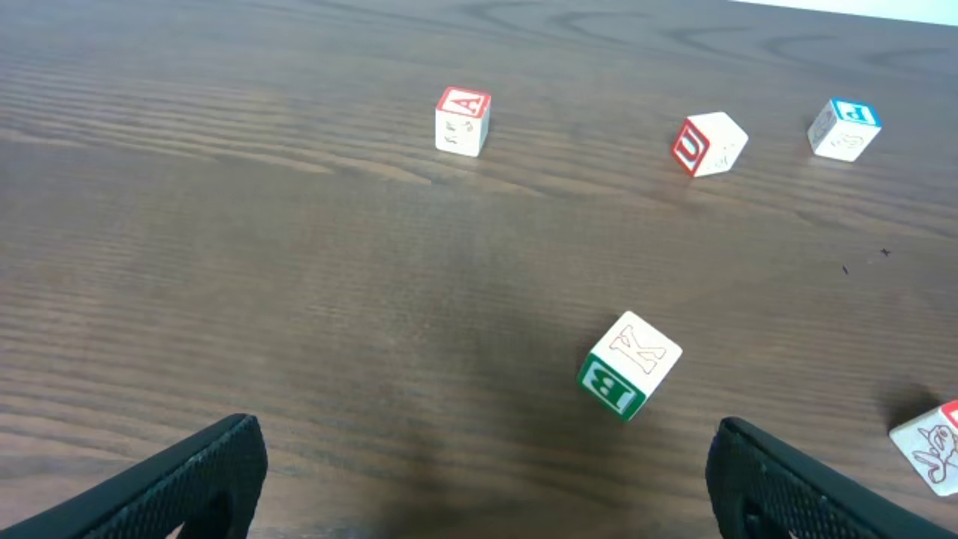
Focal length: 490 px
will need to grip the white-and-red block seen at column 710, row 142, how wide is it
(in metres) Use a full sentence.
The white-and-red block seen at column 710, row 142 is approximately 0.042 m in width.

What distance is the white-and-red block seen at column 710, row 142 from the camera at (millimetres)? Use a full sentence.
The white-and-red block seen at column 710, row 142 sits 310 mm from the camera.

